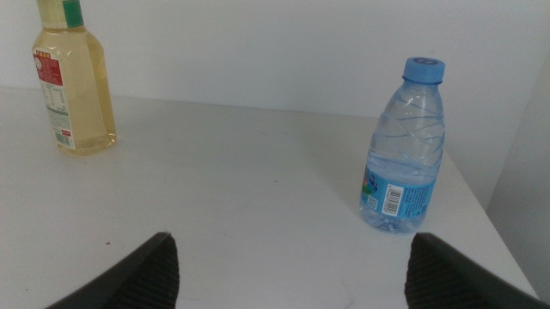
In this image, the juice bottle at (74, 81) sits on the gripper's left.
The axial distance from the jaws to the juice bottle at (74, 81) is 33.1 cm.
